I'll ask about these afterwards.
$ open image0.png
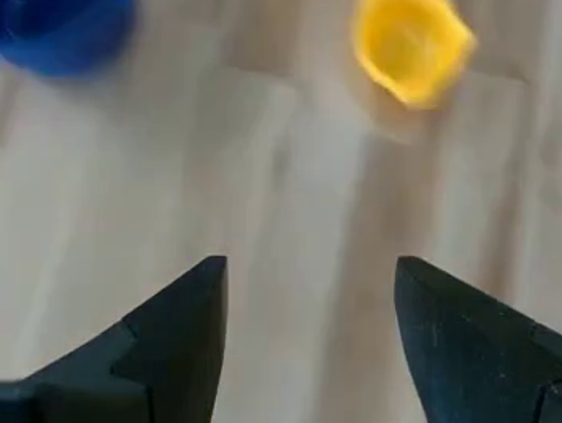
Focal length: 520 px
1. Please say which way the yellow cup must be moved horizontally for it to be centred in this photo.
left
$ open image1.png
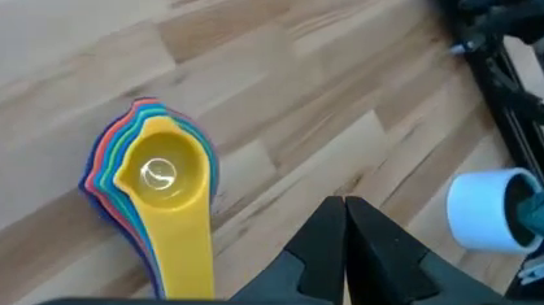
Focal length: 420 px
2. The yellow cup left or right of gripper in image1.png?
left
